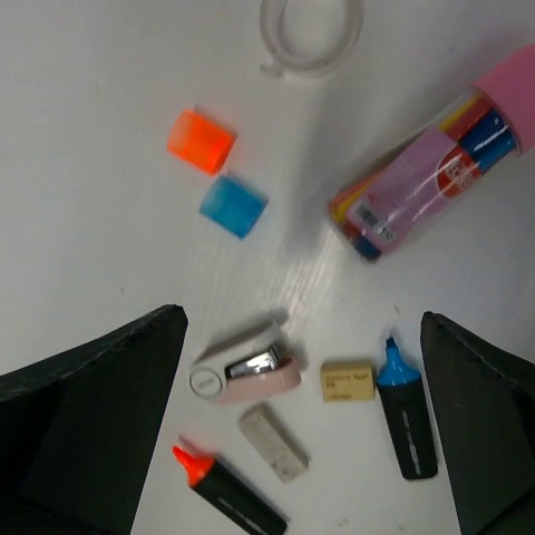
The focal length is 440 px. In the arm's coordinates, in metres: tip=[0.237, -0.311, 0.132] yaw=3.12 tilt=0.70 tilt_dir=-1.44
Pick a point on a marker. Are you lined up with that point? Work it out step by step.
Marker: at (400, 387)
Where the gripper would land, going straight down: (334, 262)
Offset right in the picture ≈ 0.043 m
Offset up in the picture ≈ -0.073 m
Picture right, in the arm's axes = (cos(yaw), sin(yaw)) = (cos(3.12), sin(3.12)) = (-1.000, 0.022)
Picture up, in the arm's axes = (-sin(yaw), cos(yaw)) = (-0.022, -1.000)
Move = offset right × picture right + offset up × picture up = 0.043 × (-1.000, 0.022) + (-0.073) × (-0.022, -1.000) = (-0.041, 0.074) m
Target = tip + move = (0.237, -0.311) + (-0.041, 0.074) = (0.196, -0.237) m
Length of the move = √((-0.041)² + 0.074²) = 0.085 m
Lined up (within 0.02 m)? 0.085 ≥ 0.02, so no
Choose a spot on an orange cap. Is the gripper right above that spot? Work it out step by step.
Orange cap: at (200, 142)
Where the gripper would land, going straight down: (334, 262)
Offset right in the picture ≈ -0.076 m
Offset up in the picture ≈ 0.069 m
Picture right, in the arm's axes = (cos(yaw), sin(yaw)) = (cos(3.12), sin(3.12)) = (-1.000, 0.022)
Picture up, in the arm's axes = (-sin(yaw), cos(yaw)) = (-0.022, -1.000)
Move = offset right × picture right + offset up × picture up = -0.076 × (-1.000, 0.022) + 0.069 × (-0.022, -1.000) = (0.074, -0.071) m
Target = tip + move = (0.237, -0.311) + (0.074, -0.071) = (0.311, -0.382) m
Length of the move = √(0.074² + (-0.071)²) = 0.103 m
Lined up (within 0.02 m)? 0.103 ≥ 0.02, so no
